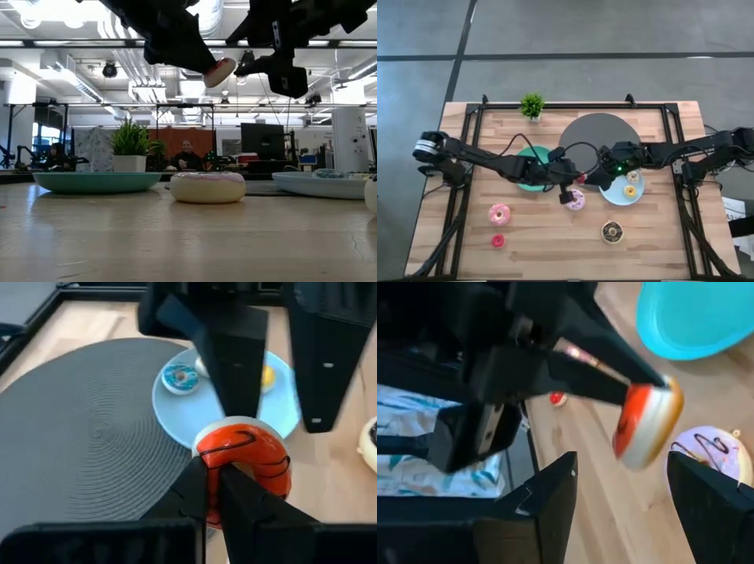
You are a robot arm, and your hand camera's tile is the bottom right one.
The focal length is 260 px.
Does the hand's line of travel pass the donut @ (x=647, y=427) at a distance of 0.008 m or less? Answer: No
